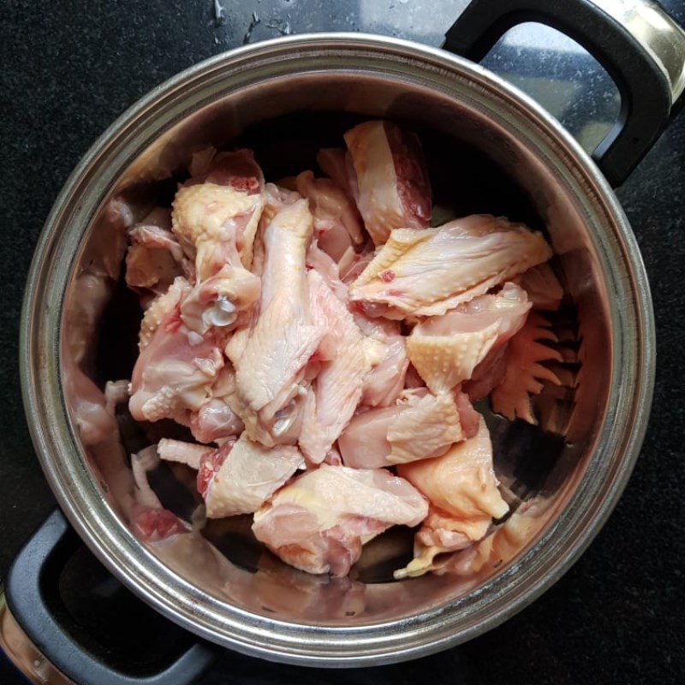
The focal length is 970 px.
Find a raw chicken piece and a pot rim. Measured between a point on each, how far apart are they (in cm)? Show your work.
Raw chicken piece: pixel (278, 335), depth ≈ 38.8 cm
Pot rim: pixel (251, 623), depth ≈ 38.1 cm
Difference across the image ≈ 11.4 cm
Depth difference = 38.8 − 38.1 = 0.7 cm
Straight-line distance = √(difference across the image² + depth difference²) = √(11.4² + 0.7²) = 11.4 cm
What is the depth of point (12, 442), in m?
0.449
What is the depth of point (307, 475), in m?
0.408
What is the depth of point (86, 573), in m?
0.447
